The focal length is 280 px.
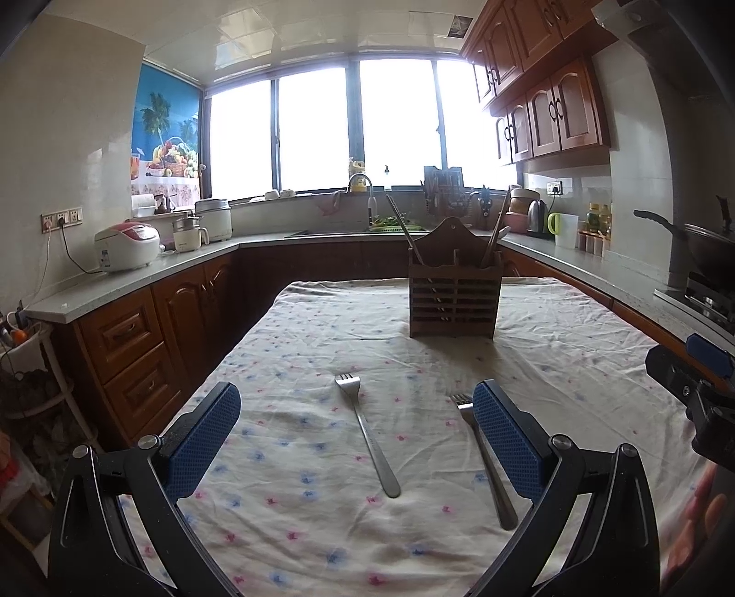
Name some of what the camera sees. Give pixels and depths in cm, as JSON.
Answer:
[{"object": "kettle", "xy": [537, 216], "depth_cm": 133.0}, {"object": "table", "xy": [299, 349], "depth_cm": 41.9}, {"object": "wooden slatted utensil holder", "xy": [453, 294], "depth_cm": 41.2}, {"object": "rice cooker", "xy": [127, 245], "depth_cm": 90.7}]

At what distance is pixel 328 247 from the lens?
1.48 meters

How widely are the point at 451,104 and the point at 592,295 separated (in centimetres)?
195.2

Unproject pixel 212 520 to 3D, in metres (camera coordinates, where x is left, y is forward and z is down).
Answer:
(0.108, 0.148, 0.167)

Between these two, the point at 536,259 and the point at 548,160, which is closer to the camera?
the point at 536,259

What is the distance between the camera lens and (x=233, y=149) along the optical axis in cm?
204.5

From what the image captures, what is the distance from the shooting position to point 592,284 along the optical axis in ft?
1.86

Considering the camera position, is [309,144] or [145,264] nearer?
[145,264]

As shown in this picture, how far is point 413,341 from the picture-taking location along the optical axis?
42.4 centimetres

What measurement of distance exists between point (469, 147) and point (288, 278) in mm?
1695

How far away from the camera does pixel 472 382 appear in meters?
0.32

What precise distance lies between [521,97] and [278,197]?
6.012ft

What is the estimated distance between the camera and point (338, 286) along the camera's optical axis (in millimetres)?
728

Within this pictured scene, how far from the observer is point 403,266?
1477 millimetres

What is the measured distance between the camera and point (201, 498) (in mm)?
166

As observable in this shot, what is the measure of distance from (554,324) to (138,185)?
2149 mm

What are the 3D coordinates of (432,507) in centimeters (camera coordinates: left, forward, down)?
(-5.9, 16.5, 15.4)
